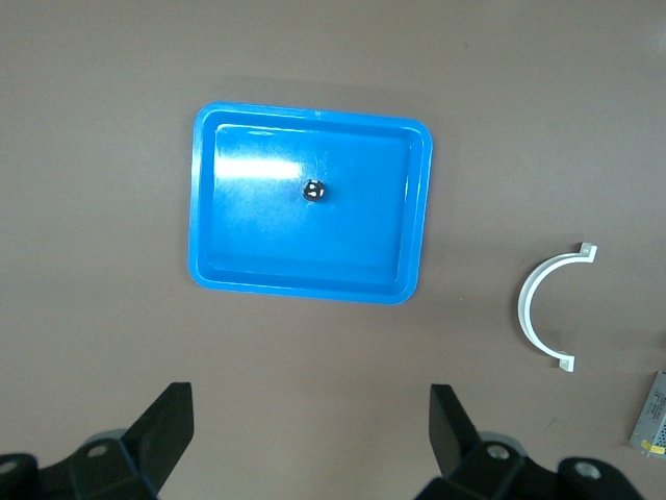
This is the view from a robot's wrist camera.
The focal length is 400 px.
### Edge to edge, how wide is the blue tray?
My estimate is 33.3cm.

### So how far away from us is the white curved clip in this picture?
Its depth is about 59.1cm.

